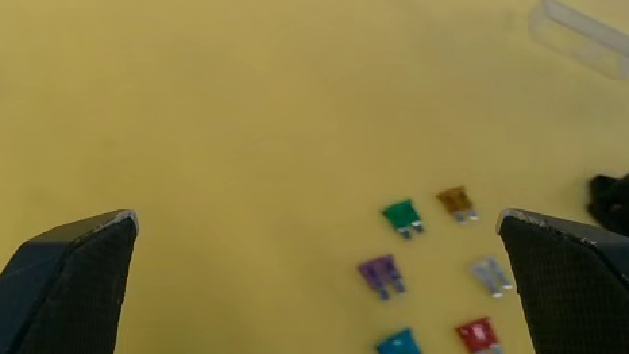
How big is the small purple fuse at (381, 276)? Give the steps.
True span ~ 1.8 cm
Endpoints: (374, 258), (389, 296)
Span in the image = sqrt((389 - 374)**2 + (296 - 258)**2) = 41 px
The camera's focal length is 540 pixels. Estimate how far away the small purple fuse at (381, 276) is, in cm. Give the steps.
Depth = focal length * true span / span in the image = 540 * 1.8 / 41 = 23.7 cm
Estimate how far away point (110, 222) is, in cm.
9.2
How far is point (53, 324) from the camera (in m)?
0.07
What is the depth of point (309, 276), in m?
0.22
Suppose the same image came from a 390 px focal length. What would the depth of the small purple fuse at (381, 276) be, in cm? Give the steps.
Depth = focal length * true span / span in the image = 390 * 1.8 / 41 = 17.1 cm
